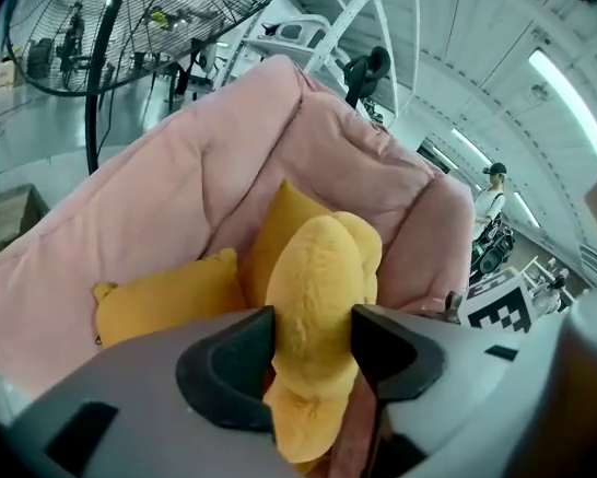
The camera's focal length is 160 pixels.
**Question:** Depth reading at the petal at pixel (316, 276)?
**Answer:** 9.0 centimetres

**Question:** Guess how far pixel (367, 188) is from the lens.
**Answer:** 32.8 centimetres

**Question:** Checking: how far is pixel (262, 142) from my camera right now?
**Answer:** 29.2 centimetres

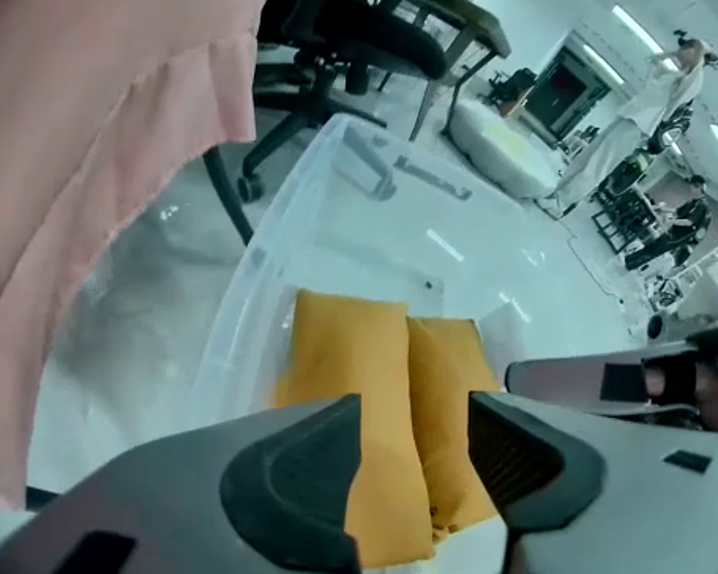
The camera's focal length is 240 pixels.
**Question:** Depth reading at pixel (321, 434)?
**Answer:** 6.8 centimetres

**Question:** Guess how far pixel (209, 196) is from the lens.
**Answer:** 54.2 centimetres

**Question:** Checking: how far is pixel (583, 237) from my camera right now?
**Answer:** 156.9 centimetres

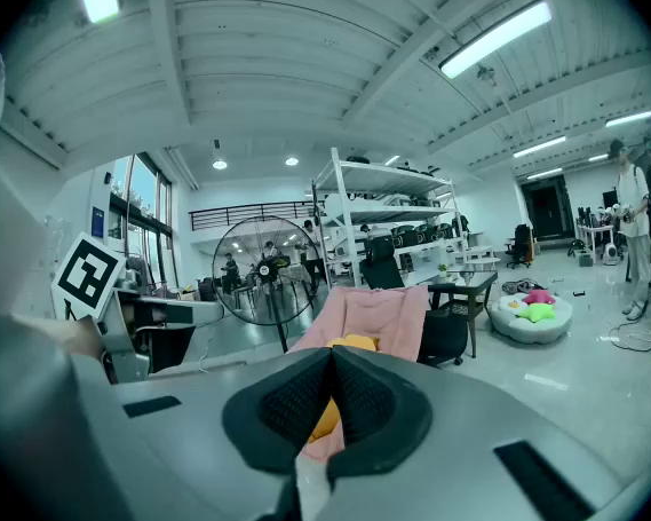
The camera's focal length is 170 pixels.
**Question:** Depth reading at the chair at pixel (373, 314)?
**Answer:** 88.6 centimetres

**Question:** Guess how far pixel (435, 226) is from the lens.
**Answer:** 217.4 centimetres

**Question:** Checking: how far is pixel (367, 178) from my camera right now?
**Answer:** 176.7 centimetres

